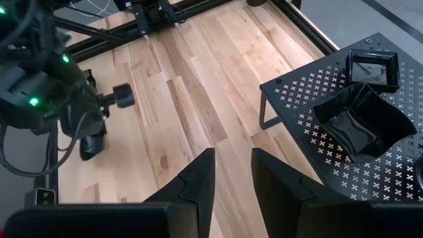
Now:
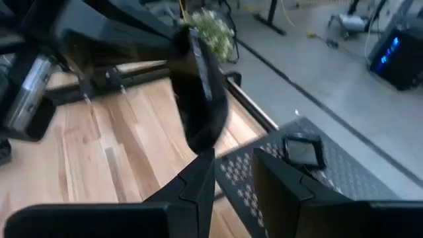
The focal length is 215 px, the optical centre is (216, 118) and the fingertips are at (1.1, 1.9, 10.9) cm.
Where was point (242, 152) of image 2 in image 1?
[298, 76]
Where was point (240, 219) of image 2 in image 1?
[295, 140]
